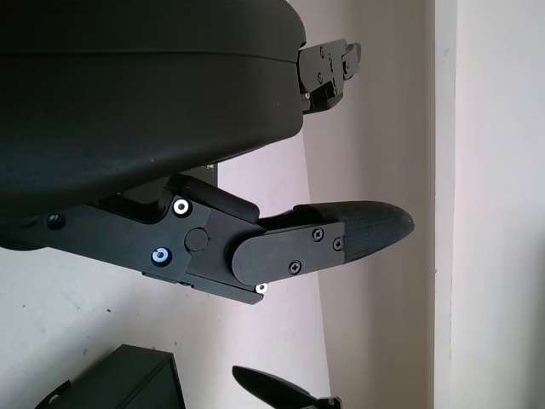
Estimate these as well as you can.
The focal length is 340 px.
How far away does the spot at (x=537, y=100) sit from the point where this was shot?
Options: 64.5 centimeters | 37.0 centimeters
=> 37.0 centimeters
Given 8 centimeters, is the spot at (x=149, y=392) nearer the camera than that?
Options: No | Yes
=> No
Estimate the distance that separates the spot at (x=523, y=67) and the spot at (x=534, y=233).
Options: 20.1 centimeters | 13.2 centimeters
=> 20.1 centimeters
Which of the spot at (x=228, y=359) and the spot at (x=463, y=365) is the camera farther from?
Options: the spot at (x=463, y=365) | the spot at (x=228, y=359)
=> the spot at (x=463, y=365)
